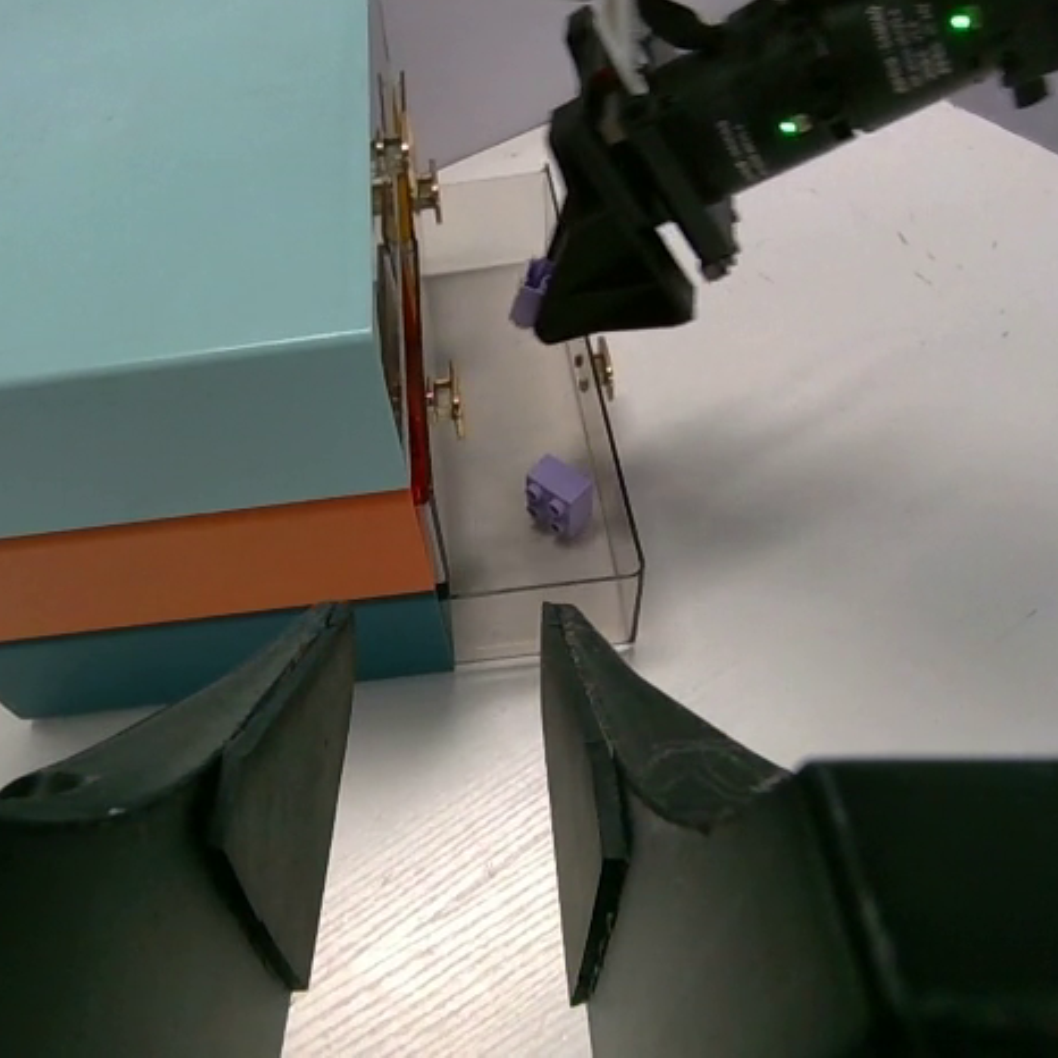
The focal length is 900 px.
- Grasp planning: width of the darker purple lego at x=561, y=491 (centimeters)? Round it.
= 4
